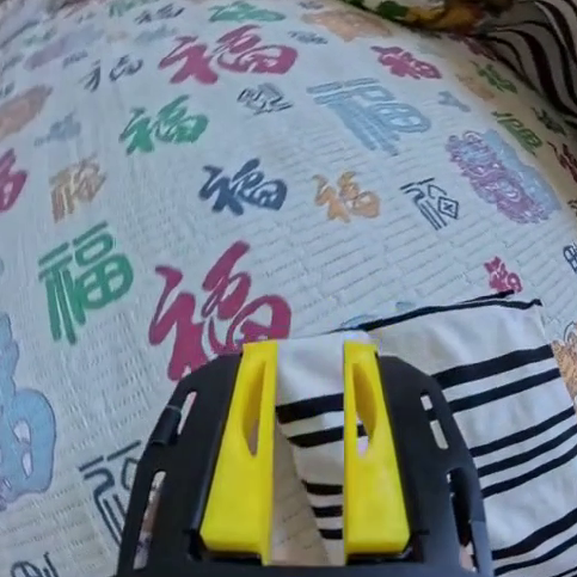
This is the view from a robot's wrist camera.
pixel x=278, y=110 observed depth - 19.0 in
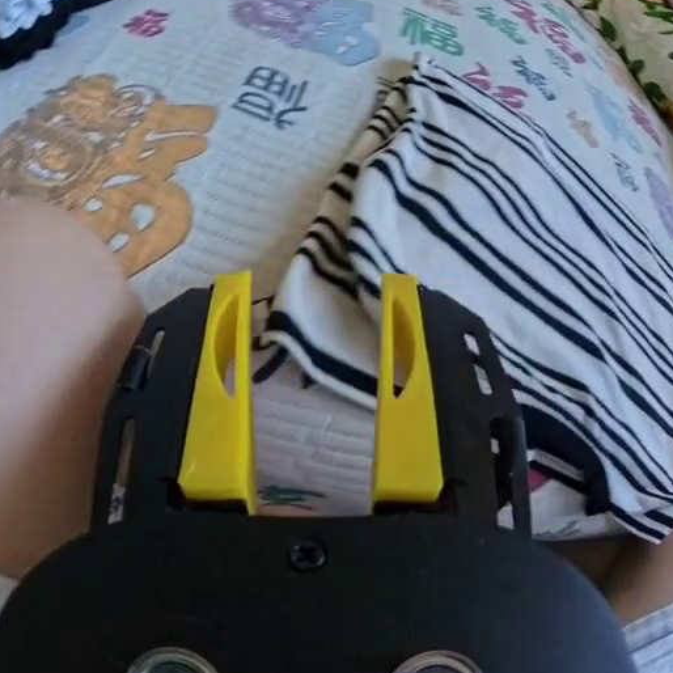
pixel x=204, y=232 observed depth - 11.6 in
